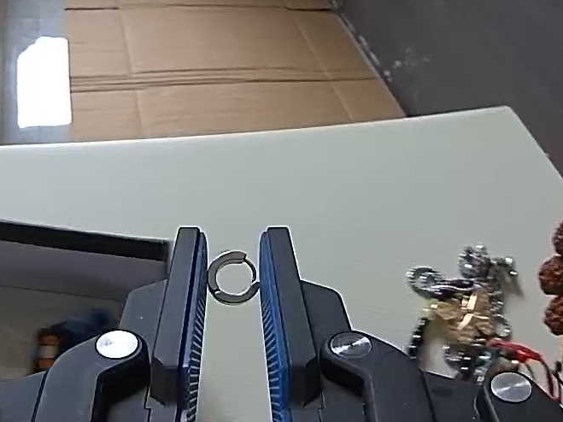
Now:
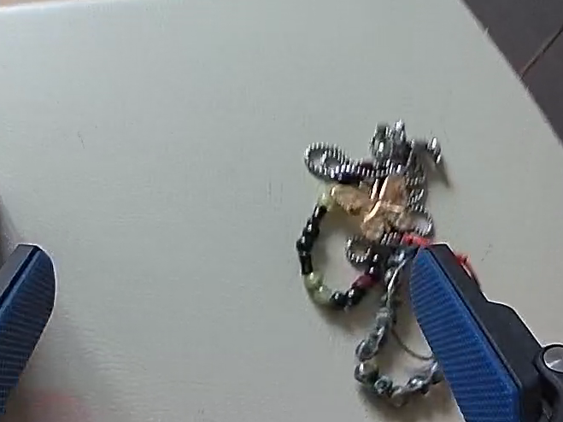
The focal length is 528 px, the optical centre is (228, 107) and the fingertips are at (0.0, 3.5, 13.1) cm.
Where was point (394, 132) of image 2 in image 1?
[477, 253]
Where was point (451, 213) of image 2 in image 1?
[524, 318]
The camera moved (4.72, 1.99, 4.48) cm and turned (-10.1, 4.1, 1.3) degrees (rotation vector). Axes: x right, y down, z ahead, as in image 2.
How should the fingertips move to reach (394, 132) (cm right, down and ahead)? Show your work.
Match in image 1: (477, 253)
Lens distortion: too large to triangulate
Depth by eye: about 26.8 cm
Right of the camera: about 8.7 cm
Down from the camera: about 1.3 cm
From the fingertips = (right, down, depth) - fingertips = (8.7, 1.3, 26.8) - (0.0, 3.5, 13.1) = (8.7, -2.2, 13.7) cm
Between the fingers? no
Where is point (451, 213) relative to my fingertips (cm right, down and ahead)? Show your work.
Match in image 1: (524, 318)
Lens distortion: too large to triangulate
Depth by eye: about 25.6 cm
Right of the camera: about 11.7 cm
Down from the camera: about 5.6 cm
From the fingertips = (right, down, depth) - fingertips = (11.7, 5.6, 25.6) - (0.0, 3.5, 13.1) = (11.7, 2.1, 12.5) cm
Between the fingers? no
